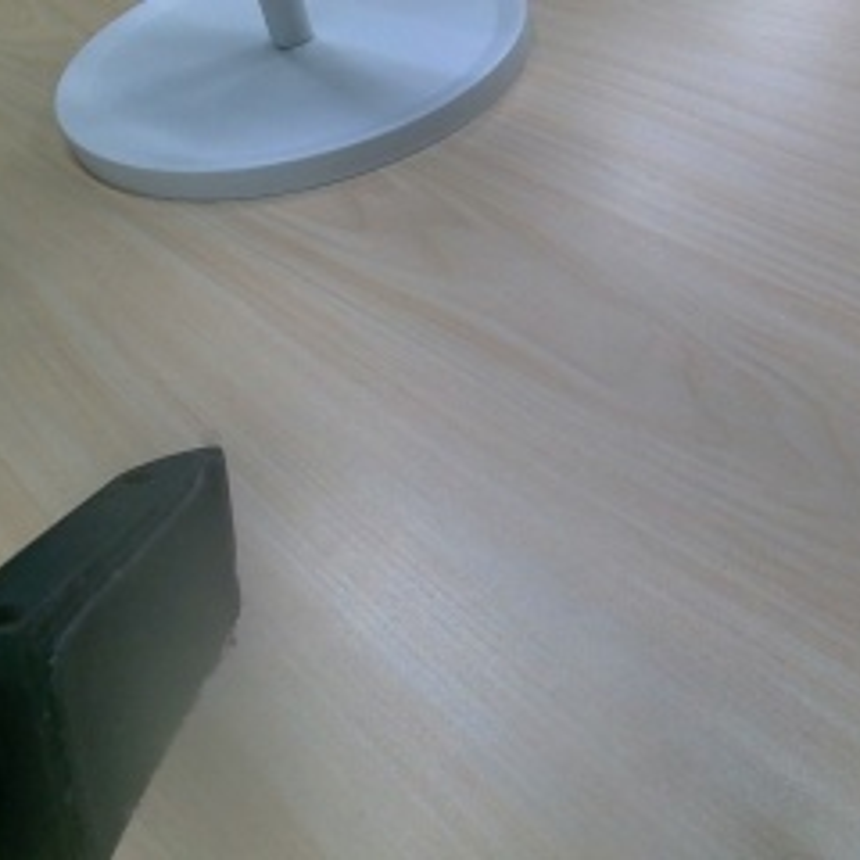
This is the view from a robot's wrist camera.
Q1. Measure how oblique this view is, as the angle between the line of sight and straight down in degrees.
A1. 41°

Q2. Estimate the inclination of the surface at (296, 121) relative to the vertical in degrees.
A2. 89°

